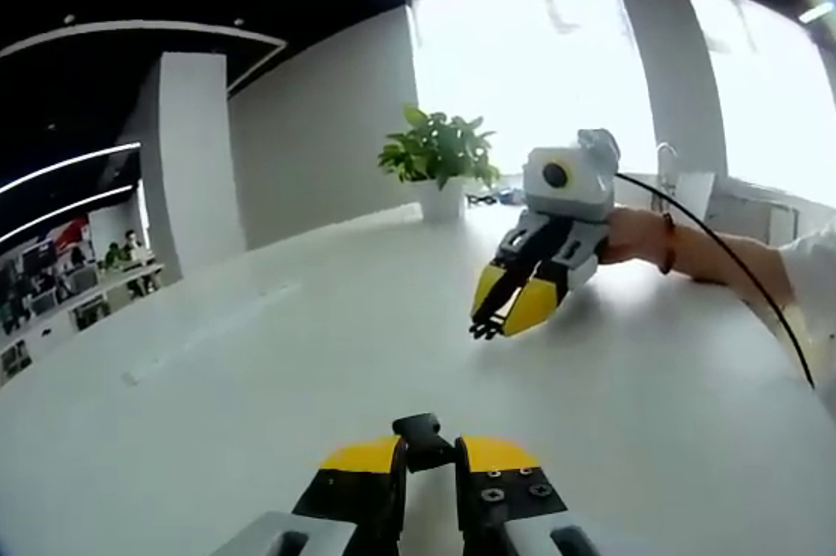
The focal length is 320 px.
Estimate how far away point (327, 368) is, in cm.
23.4
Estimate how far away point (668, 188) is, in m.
1.359
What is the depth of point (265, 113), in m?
2.657
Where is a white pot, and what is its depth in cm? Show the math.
Position in the image: (442, 205)
Endpoints: (420, 202), (464, 198)
Span in pixels = sqrt((464 - 420)^2 + (202 - 198)^2) = 44 px
Real span: about 12.8 cm
Distance = focal length * real span / span in pixels = 320 * 12.8 / 44 = 93.1 cm
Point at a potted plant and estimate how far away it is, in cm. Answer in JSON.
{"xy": [439, 152], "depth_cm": 82.1}
